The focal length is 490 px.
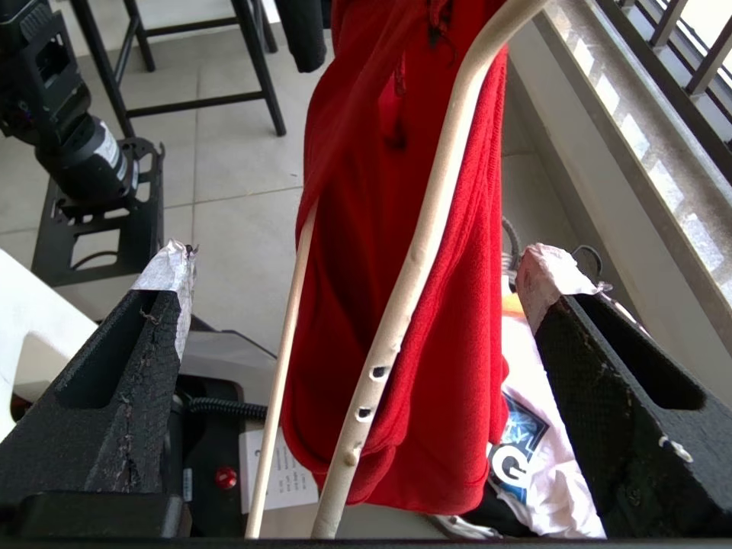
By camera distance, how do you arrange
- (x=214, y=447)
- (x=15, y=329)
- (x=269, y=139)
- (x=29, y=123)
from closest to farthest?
(x=15, y=329)
(x=29, y=123)
(x=214, y=447)
(x=269, y=139)

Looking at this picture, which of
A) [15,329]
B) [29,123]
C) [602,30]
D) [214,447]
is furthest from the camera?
[602,30]

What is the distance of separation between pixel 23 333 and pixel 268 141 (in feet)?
3.49

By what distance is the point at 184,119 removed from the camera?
1.34 m

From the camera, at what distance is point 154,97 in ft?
4.59

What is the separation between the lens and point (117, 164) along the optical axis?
1.837 ft

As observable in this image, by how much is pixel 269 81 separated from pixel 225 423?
84.4cm

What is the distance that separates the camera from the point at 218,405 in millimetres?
657

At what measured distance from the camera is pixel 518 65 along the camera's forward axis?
124.1 cm

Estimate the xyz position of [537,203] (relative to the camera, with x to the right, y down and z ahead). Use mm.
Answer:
(381, -158, 1143)

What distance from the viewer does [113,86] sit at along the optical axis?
1.10 meters

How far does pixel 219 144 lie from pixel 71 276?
84.1cm

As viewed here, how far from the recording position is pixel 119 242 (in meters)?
0.55

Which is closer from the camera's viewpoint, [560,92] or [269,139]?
[560,92]

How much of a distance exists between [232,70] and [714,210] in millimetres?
1248

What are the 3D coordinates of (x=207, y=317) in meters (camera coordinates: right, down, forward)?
(-0.337, 0.091, 1.021)

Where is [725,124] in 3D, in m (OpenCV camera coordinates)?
(0.538, -0.226, 0.791)

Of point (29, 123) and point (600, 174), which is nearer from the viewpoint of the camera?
point (29, 123)

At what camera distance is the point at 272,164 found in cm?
124.3

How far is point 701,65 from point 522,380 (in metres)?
0.60

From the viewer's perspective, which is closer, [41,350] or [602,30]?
[41,350]

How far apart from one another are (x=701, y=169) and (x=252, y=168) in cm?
92.1

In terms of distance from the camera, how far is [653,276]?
32.73 inches
